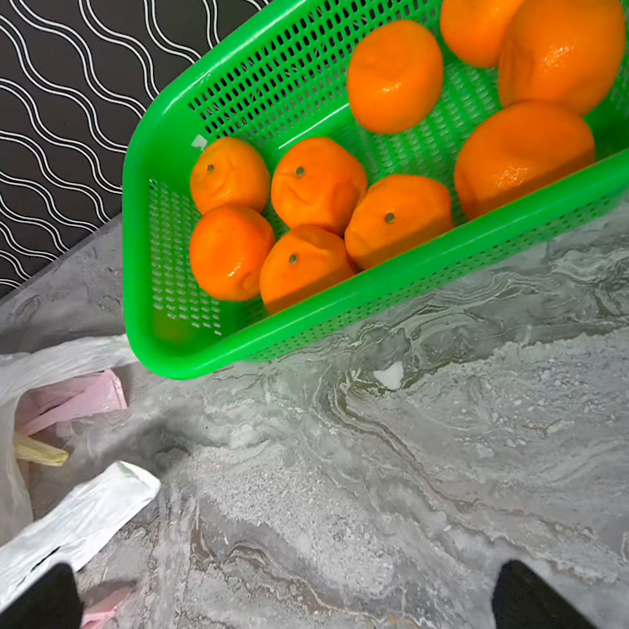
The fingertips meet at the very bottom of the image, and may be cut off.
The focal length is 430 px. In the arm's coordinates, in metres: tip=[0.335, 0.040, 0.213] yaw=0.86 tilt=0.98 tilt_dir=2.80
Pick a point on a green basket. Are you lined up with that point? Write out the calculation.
Green basket: pixel (134, 245)
Where the gripper would land, going straight down: (452, 567)
Offset right in the image ~ -0.197 m
Offset up in the image ~ 0.214 m
Image right, in the arm's axes = (cos(yaw), sin(yaw)) = (cos(0.86), sin(0.86)) = (0.652, 0.758)
Image up, in the arm's axes = (-sin(yaw), cos(yaw)) = (-0.758, 0.652)
Move = offset right * image right + offset up * image up = -0.197 * (0.652, 0.758) + 0.214 * (-0.758, 0.652) = (-0.291, -0.010) m
New position = tip + move = (0.335, 0.040) + (-0.291, -0.010) = (0.044, 0.030) m
Length of the move = sqrt((-0.291)**2 + (-0.010)**2) = 0.291 m
Lined up (within 0.02 m)? 0.291 >= 0.02, so no
